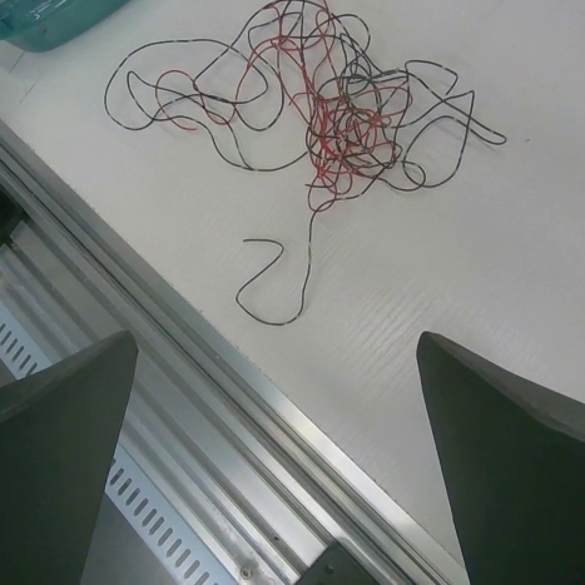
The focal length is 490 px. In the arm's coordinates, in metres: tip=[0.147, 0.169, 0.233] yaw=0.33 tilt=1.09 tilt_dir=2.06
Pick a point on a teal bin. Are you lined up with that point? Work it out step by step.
Teal bin: pixel (34, 15)
Spot straight below the gripper: (365, 366)
Gap right in the image ≈ -0.265 m
Gap up in the image ≈ 0.303 m
Image right, in the arm's axes = (cos(yaw), sin(yaw)) = (cos(0.33), sin(0.33)) = (0.946, 0.324)
Image up, in the arm's axes = (-sin(yaw), cos(yaw)) = (-0.324, 0.946)
Move = gap right × image right + gap up × image up = -0.265 × (0.946, 0.324) + 0.303 × (-0.324, 0.946) = (-0.349, 0.201) m
Target = tip + move = (0.147, 0.169) + (-0.349, 0.201) = (-0.202, 0.370) m
Length of the move = √((-0.349)² + 0.201²) = 0.403 m
Lined up (within 0.02 m)? 0.403 ≥ 0.02, so no
